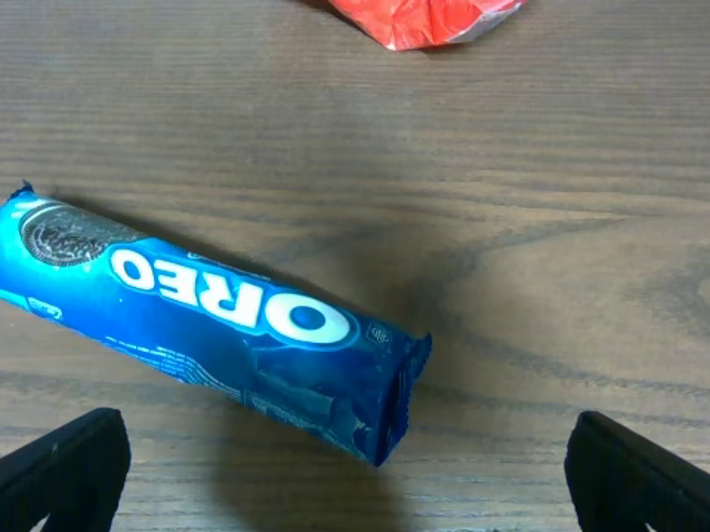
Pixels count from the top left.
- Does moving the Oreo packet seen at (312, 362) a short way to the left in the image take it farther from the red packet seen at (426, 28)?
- Yes
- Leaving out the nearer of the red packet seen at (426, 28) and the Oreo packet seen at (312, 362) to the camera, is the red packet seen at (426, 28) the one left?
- Yes
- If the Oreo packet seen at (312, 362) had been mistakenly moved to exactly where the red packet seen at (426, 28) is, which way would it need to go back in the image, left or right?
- Left
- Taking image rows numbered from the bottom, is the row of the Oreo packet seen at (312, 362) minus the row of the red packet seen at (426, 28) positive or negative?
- Negative
